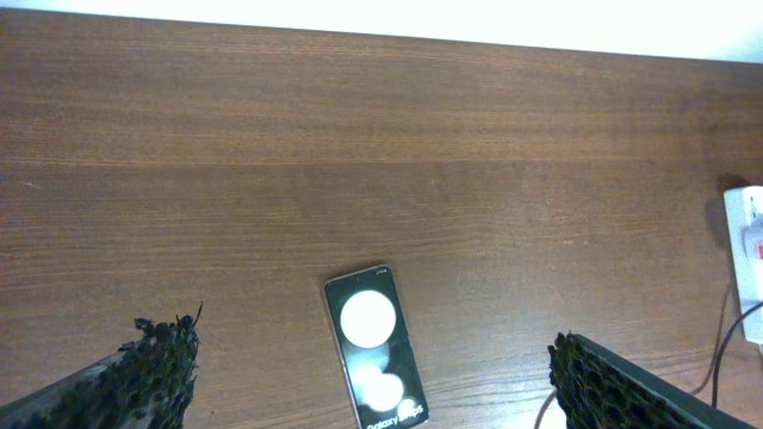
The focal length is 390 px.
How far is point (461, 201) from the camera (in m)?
0.436
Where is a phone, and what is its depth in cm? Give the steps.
Location: (385, 386)
Endpoints: (342, 359), (410, 342)
Span in pixels = √((410 - 342)² + (359 - 342)²) = 70 px
Physical span ≈ 7.1 cm
Depth = focal length · physical span / span in pixels = 390 · 7.1 / 70 = 39.6 cm
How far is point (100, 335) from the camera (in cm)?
33.5
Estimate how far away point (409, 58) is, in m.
0.440
